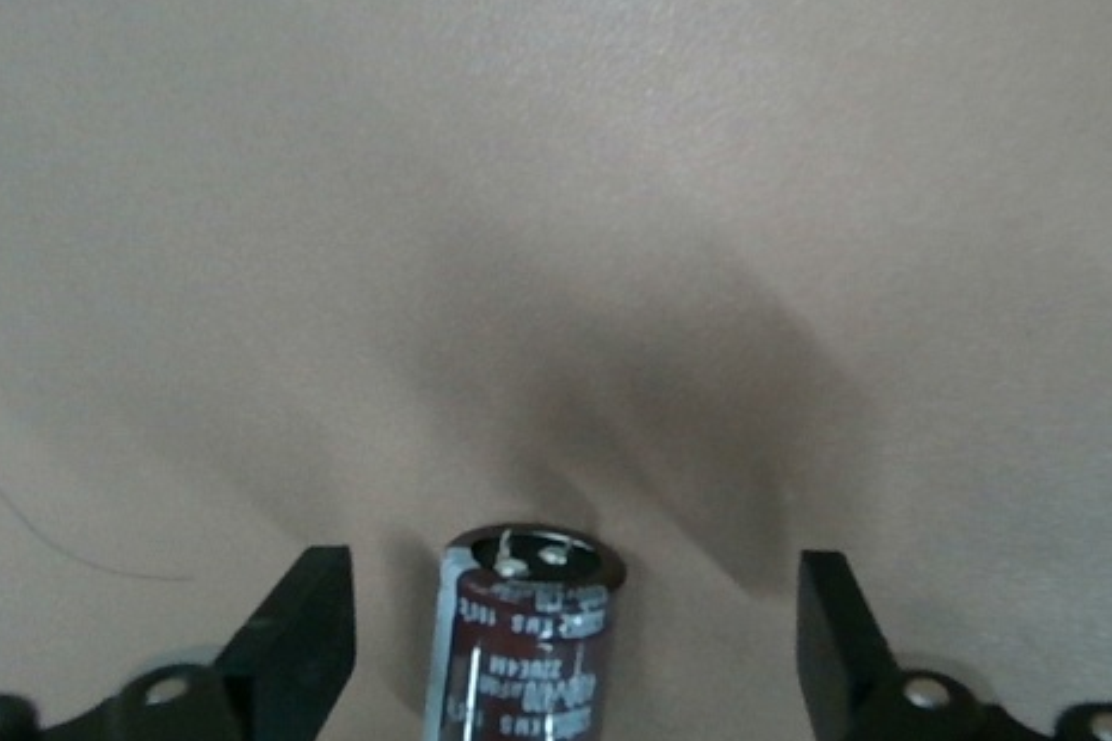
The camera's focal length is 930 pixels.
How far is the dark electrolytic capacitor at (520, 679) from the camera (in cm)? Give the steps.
True size ≈ 2.8 cm
Endpoints: (431, 669), (604, 689)
Size in pixels = sqrt((604 - 431)^2 + (689 - 669)^2) = 174 px
Depth = focal length * true size / size in pixels = 930 * 2.8 / 174 = 15.0 cm
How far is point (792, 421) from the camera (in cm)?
16.0
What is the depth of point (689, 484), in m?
0.16
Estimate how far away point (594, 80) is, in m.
0.16
